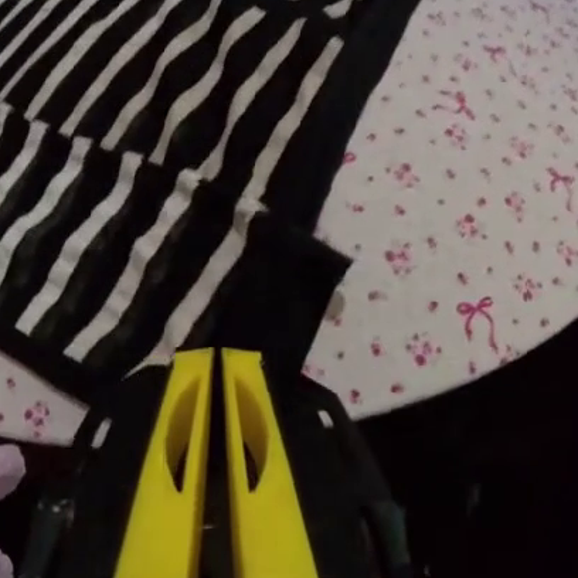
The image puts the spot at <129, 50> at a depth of 8.9 inches.
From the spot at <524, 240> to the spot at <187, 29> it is 9.6 inches.
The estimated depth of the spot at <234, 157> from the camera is 8.2 inches.
